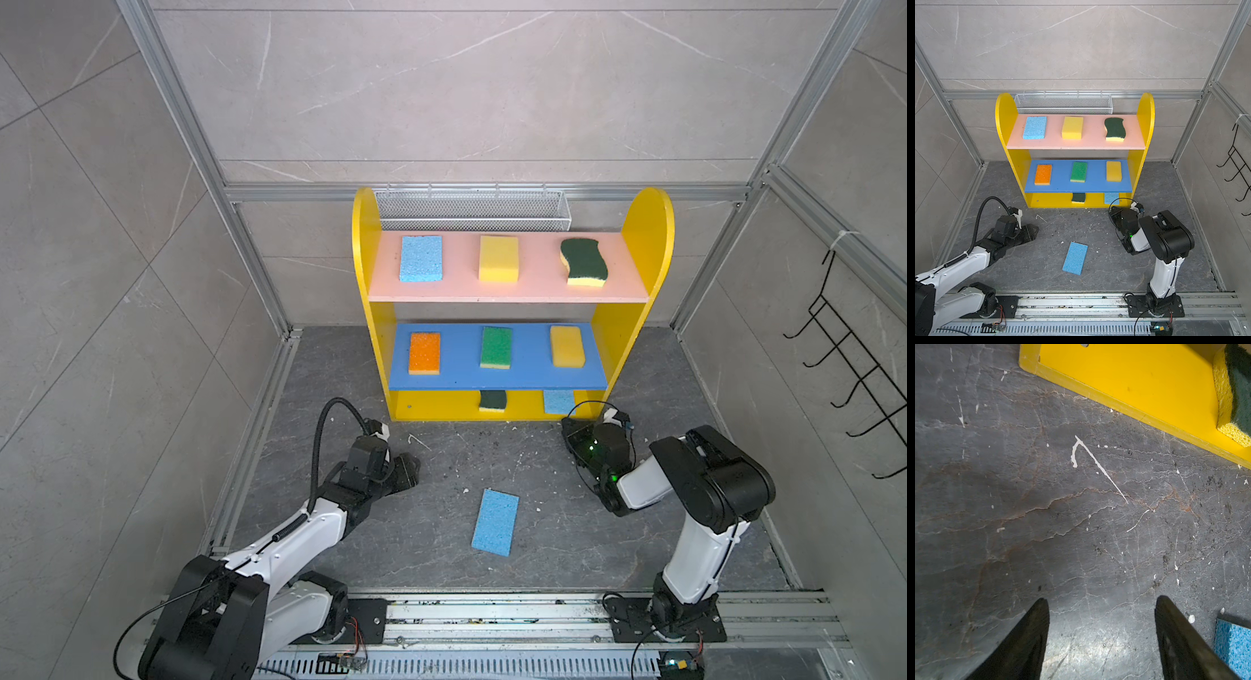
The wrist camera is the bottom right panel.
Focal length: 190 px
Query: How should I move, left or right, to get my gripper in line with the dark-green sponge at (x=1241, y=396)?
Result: right
